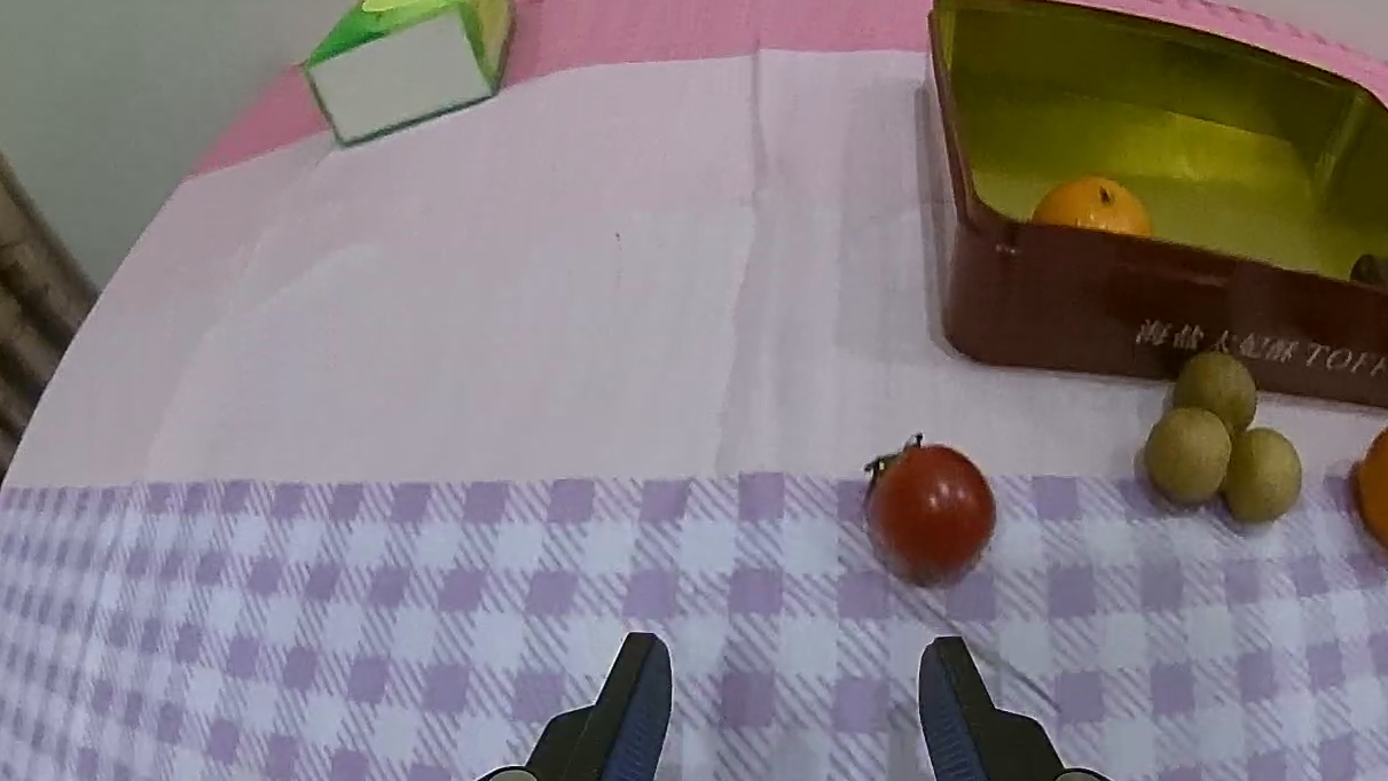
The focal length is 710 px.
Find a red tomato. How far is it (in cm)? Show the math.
Pixel: (932, 510)
Opposite edges: (897, 451), (963, 573)
Apparent span = √((963 − 897)² + (573 − 451)²) = 139 px
True span ≈ 3.1 cm
Depth = focal length × true span ÷ apparent span = 710 × 3.1 ÷ 139 = 15.8 cm
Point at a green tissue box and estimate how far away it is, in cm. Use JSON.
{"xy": [410, 49], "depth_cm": 27.6}
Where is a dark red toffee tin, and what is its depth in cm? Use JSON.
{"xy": [1190, 336], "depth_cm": 17.6}
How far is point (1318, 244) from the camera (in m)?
0.231
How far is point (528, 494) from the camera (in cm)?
18.3
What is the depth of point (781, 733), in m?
0.148
